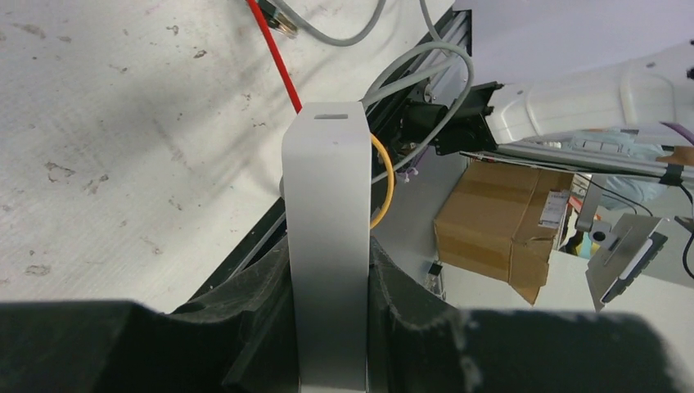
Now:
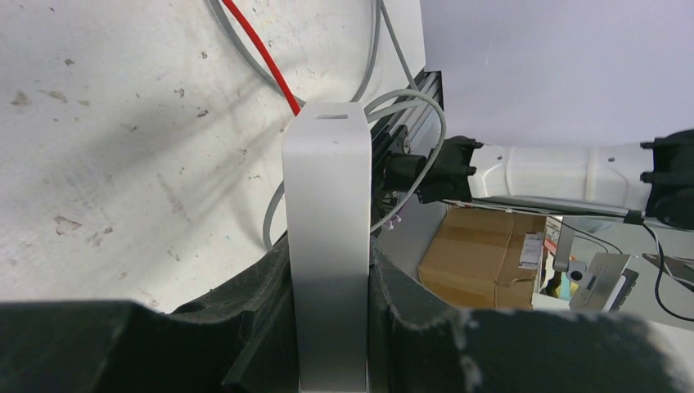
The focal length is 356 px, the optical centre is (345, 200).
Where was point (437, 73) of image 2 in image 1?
[467, 12]
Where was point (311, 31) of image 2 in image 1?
out of view
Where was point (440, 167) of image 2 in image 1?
[460, 113]
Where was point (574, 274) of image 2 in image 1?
[596, 235]
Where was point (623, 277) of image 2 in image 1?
[649, 241]
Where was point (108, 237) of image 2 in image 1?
[104, 184]
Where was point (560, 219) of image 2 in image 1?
[588, 177]
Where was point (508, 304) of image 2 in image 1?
[523, 262]
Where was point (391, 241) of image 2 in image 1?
[406, 195]
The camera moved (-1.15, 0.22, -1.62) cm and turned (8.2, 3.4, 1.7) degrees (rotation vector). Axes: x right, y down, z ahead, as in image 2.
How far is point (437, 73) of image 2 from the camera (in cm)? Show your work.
Same point in image 1: (467, 12)
Lens distortion: small
Without the rotation = (467, 12) rotated by (-8.2, -3.4, -1.7) degrees = (433, 73)
Disparity in x = 433 − 437 = -4 px, too small to triangulate
Estimated depth ≈ 75.5 cm
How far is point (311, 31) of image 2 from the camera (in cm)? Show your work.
Same point in image 1: out of view, so can't triangulate
Estimated depth ≈ 38.3 cm
